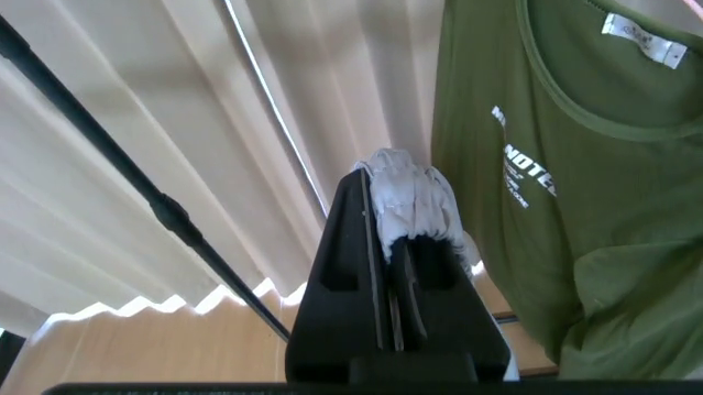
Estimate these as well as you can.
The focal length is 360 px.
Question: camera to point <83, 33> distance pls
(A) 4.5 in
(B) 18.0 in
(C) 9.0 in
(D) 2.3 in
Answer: B

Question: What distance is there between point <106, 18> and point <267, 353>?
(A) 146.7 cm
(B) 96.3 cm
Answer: B

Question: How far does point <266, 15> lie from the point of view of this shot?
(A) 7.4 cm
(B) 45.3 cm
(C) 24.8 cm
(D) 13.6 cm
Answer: B

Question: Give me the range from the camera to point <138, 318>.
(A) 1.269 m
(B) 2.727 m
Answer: A

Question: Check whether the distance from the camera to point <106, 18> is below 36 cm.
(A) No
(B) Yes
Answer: A

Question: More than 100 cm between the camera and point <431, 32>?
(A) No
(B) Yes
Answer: A

